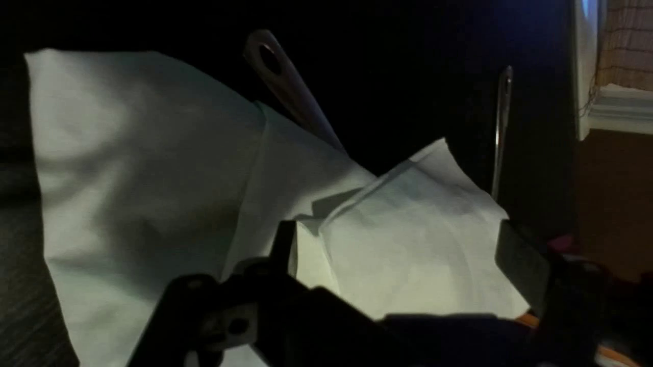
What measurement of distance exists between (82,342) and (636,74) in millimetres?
1185

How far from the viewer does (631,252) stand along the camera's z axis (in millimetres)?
847

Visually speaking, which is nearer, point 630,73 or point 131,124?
point 131,124

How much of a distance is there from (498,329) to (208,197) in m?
0.13

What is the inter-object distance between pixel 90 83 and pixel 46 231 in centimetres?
6.1

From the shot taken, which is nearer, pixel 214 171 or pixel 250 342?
pixel 250 342

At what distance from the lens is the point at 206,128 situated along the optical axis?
17.0cm

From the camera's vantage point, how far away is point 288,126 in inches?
7.56

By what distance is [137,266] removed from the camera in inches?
6.41

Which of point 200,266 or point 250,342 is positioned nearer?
point 250,342

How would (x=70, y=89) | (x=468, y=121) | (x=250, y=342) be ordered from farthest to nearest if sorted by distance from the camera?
(x=468, y=121)
(x=70, y=89)
(x=250, y=342)

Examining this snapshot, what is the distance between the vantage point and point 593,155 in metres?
0.98

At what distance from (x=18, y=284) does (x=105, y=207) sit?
0.05 m

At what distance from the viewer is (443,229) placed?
248 mm

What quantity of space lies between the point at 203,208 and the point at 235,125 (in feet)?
0.14

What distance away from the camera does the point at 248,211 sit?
7.27 inches

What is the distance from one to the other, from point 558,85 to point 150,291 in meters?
0.43

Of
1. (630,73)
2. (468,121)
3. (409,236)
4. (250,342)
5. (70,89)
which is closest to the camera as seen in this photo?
(250,342)

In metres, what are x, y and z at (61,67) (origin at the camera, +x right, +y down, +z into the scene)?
(-0.100, -0.045, 0.141)

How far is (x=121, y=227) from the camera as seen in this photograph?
0.16 meters

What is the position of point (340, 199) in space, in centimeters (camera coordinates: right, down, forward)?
(0.7, 0.8, 21.1)

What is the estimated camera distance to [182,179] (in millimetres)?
169

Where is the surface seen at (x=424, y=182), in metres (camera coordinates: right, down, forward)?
(0.065, -0.002, 0.254)
